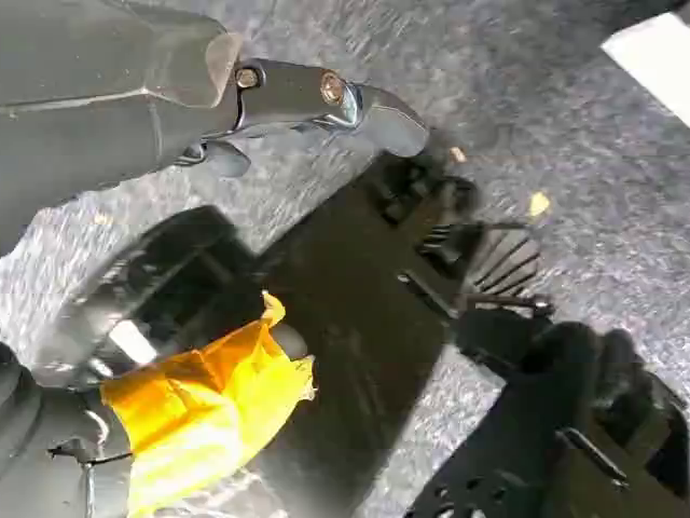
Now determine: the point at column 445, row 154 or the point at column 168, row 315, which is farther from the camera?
Probably the point at column 445, row 154.
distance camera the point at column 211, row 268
19 centimetres or so.
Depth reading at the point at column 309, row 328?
That's 19 centimetres.
